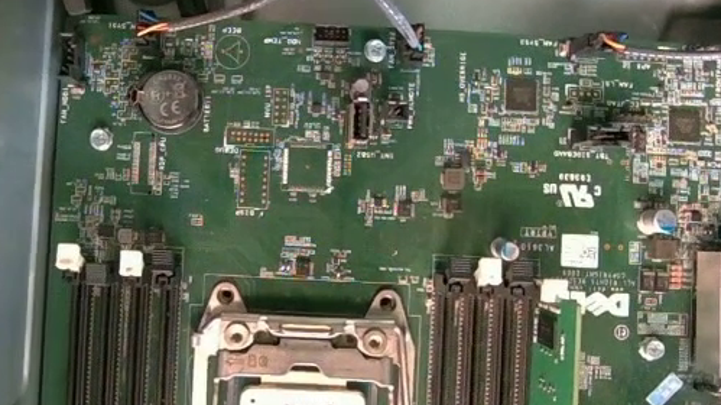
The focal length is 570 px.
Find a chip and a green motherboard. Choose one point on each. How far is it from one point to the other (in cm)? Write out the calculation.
Chip: at (520, 88), depth ~ 19.9 cm
Green motherboard: at (312, 168), depth ~ 19.9 cm
Offset in the image plane ~ 7.8 cm
Depth offset = 19.9 - 19.9 = 0.0 cm
Straight-line distance = sqrt(offset in the image plane**2 + depth offset**2) = sqrt(7.8**2 + 0.0**2) = 7.8 cm
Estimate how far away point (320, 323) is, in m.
0.192
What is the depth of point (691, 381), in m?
0.196
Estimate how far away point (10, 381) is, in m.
0.181
